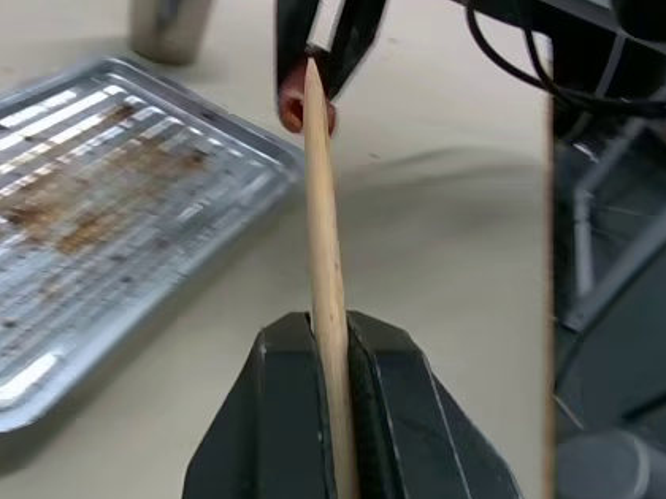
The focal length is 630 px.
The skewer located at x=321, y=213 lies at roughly 11 cm from the camera.
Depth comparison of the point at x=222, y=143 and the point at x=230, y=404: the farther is the point at x=222, y=143.
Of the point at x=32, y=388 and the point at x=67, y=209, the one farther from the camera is the point at x=67, y=209.
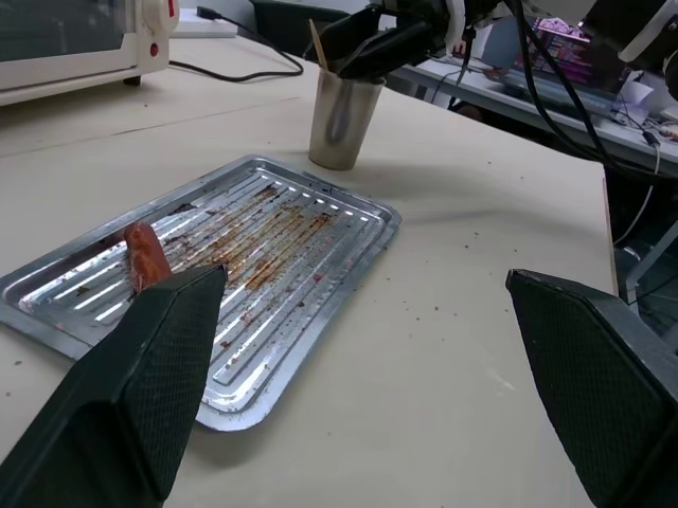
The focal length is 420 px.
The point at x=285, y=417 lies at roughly 18 cm from the camera.
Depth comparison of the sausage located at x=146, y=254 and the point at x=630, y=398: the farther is the sausage located at x=146, y=254.
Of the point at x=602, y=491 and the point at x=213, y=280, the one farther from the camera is the point at x=213, y=280.
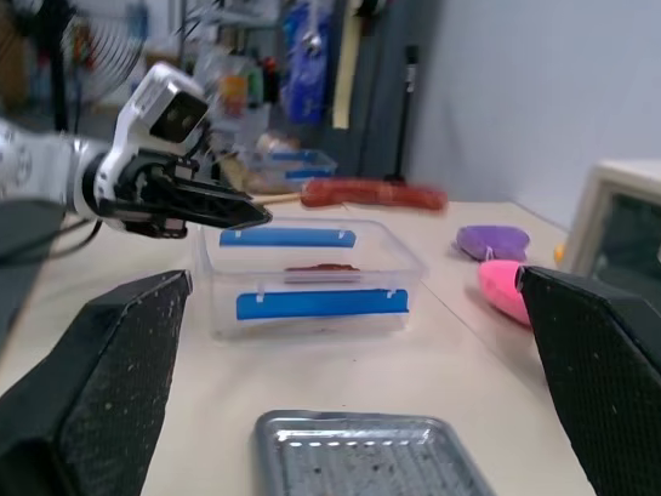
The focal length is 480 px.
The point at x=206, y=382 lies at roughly 35 cm from the camera.
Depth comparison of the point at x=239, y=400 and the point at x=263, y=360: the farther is the point at x=263, y=360.
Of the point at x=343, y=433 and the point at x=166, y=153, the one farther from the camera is the point at x=166, y=153.
